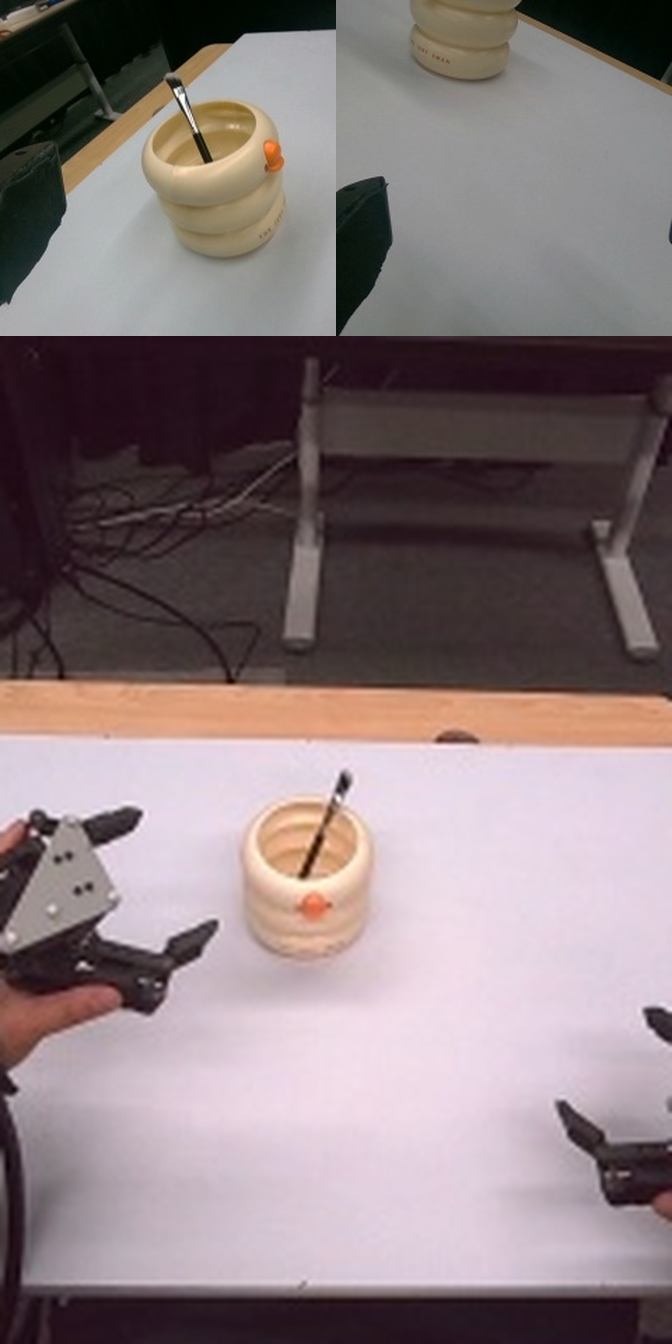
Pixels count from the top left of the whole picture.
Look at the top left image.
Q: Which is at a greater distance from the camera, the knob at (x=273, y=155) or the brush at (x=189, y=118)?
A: the brush
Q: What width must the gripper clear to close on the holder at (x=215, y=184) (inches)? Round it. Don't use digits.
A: four inches
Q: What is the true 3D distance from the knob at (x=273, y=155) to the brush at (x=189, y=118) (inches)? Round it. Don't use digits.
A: three inches
